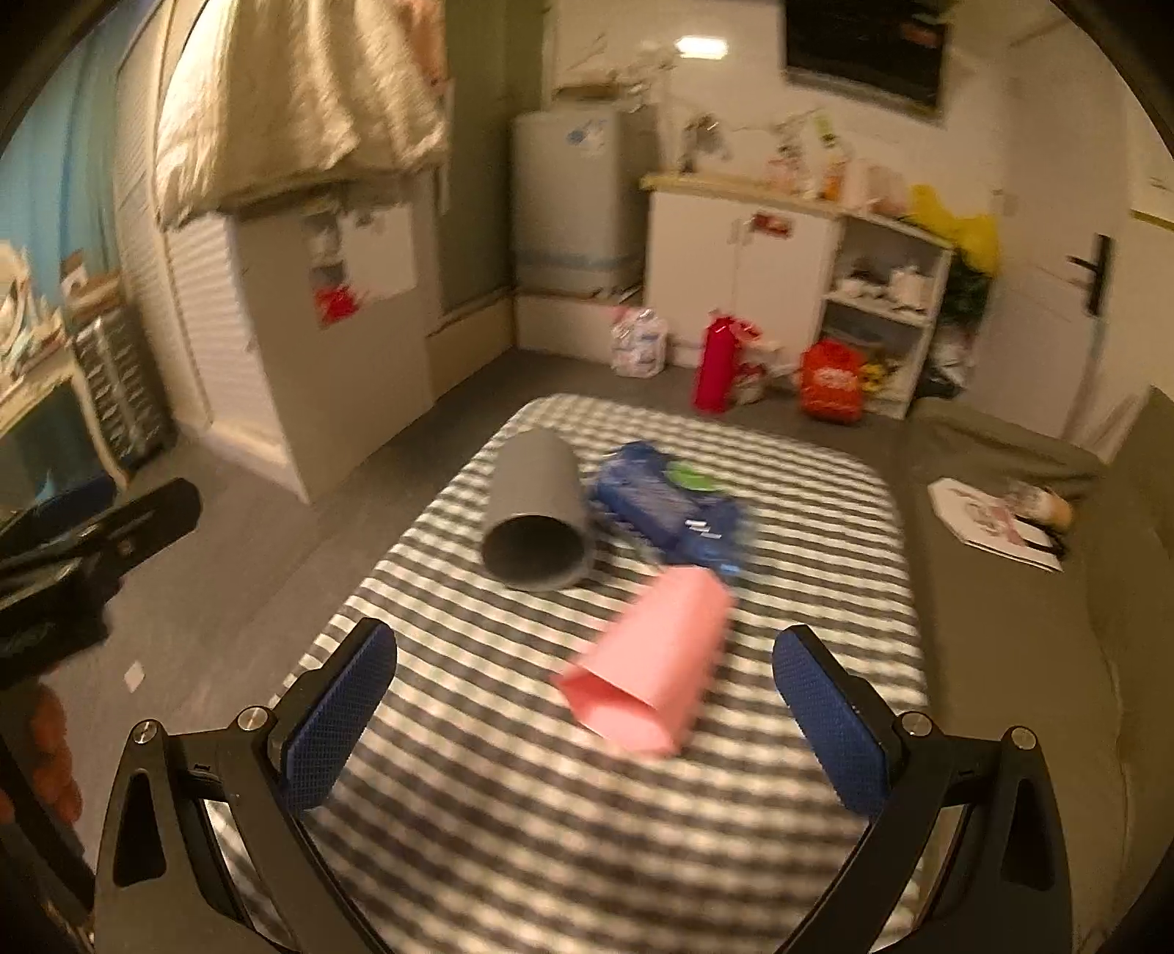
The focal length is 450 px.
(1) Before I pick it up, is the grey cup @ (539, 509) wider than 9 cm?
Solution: No.
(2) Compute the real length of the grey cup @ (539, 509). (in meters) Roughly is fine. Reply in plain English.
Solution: In the real world, the longest dimension of the grey cup @ (539, 509) is about 0.12 m.
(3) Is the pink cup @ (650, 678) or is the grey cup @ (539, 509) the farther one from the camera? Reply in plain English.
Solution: As for the pink cup @ (650, 678) and the grey cup @ (539, 509), the farther away is the grey cup.
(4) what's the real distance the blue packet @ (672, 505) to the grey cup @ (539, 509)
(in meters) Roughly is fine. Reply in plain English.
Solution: The real-world distance between the blue packet @ (672, 505) and the grey cup @ (539, 509) is approximately 0.08 m.
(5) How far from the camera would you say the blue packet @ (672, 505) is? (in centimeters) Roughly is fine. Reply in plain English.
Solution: Relative to the camera, the blue packet @ (672, 505) sits at a depth of 28 cm.
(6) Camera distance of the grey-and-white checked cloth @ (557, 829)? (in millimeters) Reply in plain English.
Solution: The z-distance from the camera to the grey-and-white checked cloth @ (557, 829) is 178 mm.
